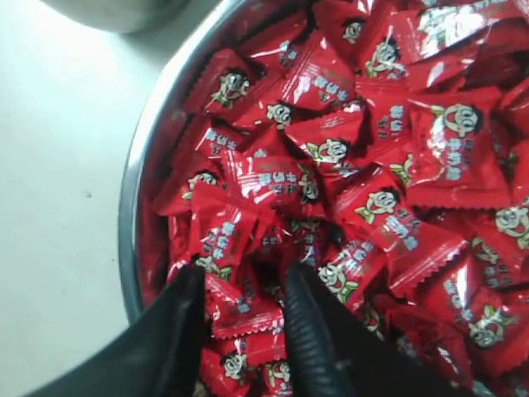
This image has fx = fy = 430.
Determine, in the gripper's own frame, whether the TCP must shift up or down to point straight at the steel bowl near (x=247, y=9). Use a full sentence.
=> In the tool frame, pointing straight at the steel bowl near (x=247, y=9) requires the gripper to move up.
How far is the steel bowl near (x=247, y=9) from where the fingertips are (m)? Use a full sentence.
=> The steel bowl near (x=247, y=9) is located 0.105 m from the end effector's fingertips.
